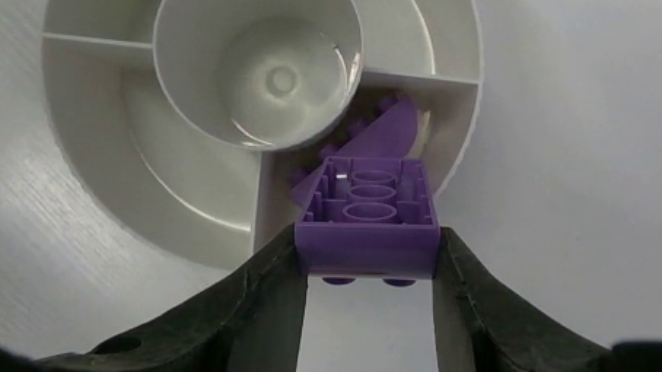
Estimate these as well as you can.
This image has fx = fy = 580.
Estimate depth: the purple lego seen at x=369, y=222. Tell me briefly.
About 13.6 cm.
